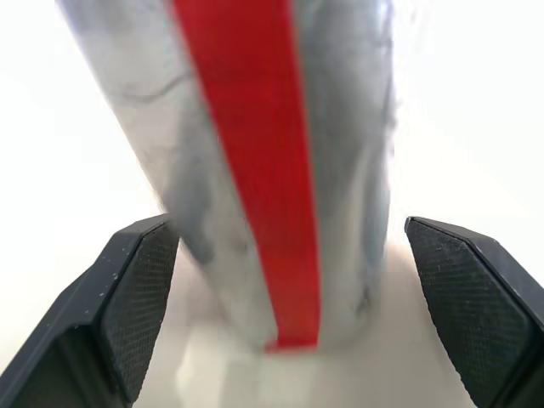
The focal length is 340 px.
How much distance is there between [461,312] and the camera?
0.072 m

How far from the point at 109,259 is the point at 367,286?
0.058 metres

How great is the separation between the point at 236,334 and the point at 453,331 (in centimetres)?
5.6

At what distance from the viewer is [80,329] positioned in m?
0.055

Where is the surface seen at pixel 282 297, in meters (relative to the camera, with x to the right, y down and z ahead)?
(0.002, 0.018, 0.067)

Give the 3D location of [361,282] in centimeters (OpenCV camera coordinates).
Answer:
(2.0, 1.7, 7.4)

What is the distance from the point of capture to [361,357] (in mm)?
85

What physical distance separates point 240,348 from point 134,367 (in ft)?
0.109

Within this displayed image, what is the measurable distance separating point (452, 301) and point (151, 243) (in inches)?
2.74

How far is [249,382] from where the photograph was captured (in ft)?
0.288

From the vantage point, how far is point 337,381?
0.083 metres

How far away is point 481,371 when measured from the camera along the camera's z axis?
0.066 metres

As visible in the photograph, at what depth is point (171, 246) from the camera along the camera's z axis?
89mm

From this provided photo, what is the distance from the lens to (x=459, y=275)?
0.073 m

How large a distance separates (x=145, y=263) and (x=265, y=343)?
0.126 ft

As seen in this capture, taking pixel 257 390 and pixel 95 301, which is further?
pixel 257 390

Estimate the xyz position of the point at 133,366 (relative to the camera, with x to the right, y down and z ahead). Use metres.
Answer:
(-0.028, 0.033, 0.067)

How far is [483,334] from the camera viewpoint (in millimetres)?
66

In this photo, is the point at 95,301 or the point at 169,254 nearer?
the point at 95,301

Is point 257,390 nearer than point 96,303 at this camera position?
No
